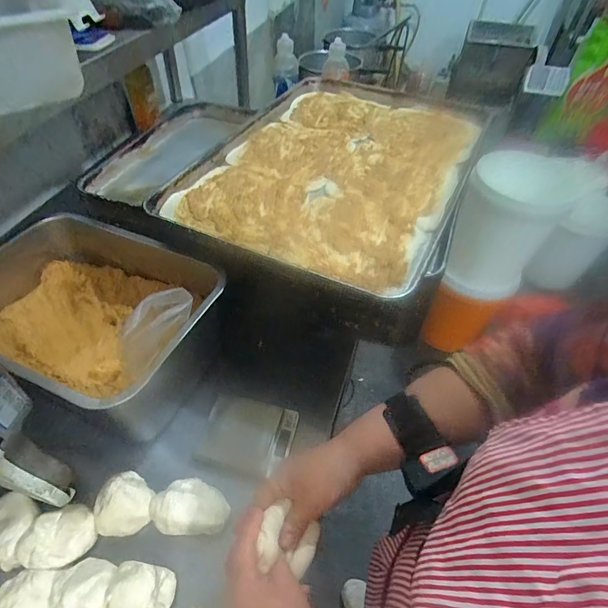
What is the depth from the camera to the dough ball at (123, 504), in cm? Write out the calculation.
Opposite edges: (123, 472), (123, 537)
Physical size across the view ≈ 7.8 cm
Size in pixels = 537 - 472 = 65 px
Focal length ≈ 380 px
Depth = focal length * physical size / size in pixels = 380 * 7.8 / 65 = 45.6 cm
